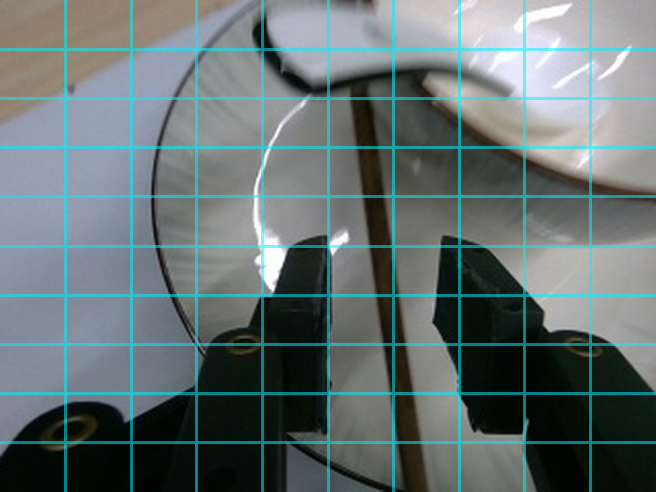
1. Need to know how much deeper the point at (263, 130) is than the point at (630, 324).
2.6 cm.
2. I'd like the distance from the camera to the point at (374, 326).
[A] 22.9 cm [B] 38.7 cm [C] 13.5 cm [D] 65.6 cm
C
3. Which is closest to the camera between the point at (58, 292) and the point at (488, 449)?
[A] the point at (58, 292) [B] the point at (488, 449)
B
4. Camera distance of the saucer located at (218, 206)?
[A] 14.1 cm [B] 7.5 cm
A
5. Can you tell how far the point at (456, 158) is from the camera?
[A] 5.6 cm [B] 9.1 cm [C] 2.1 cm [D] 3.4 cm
B
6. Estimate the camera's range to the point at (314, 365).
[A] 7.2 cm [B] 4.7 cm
A
